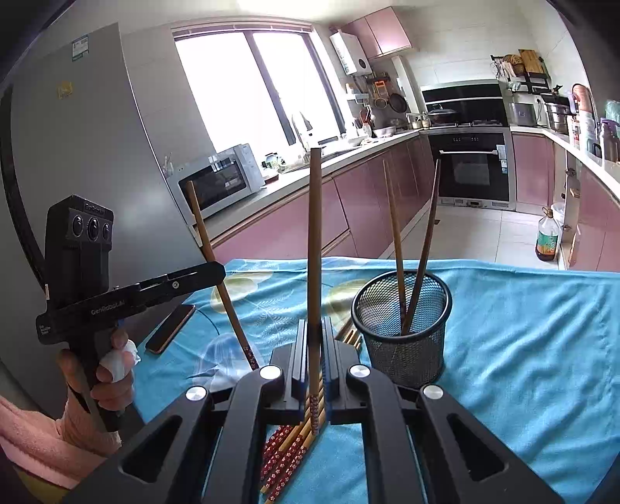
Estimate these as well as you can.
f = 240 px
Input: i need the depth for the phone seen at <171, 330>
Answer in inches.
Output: Its depth is about 17.5 inches.
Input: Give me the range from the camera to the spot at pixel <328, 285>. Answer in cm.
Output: Maybe 40.8 centimetres.
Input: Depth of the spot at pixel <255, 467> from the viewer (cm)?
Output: Maybe 4.4 centimetres.
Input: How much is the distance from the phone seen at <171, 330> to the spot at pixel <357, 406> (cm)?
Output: The distance is about 50.5 centimetres.
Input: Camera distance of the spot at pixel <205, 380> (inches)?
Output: Close to 12.1 inches.
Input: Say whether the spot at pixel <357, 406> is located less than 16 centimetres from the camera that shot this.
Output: Yes.
